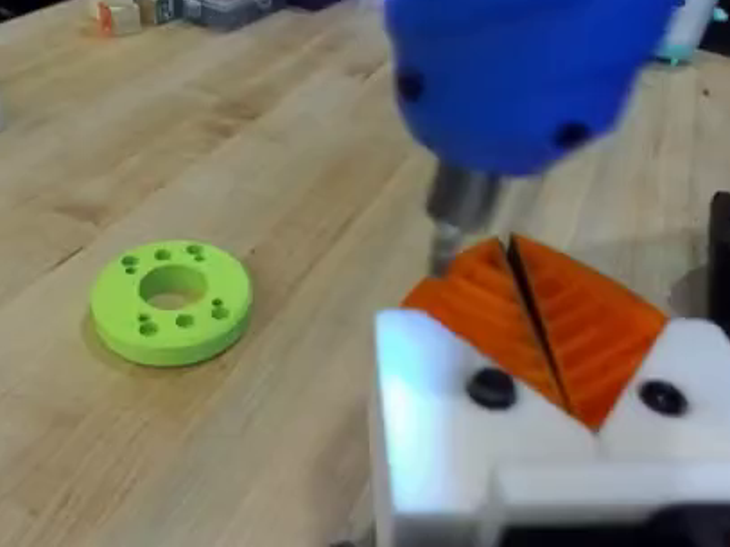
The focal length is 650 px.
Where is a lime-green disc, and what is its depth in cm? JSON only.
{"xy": [173, 287], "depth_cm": 39.0}
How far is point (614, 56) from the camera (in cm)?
8.6
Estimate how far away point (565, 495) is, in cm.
8.6
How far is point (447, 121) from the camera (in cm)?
9.5
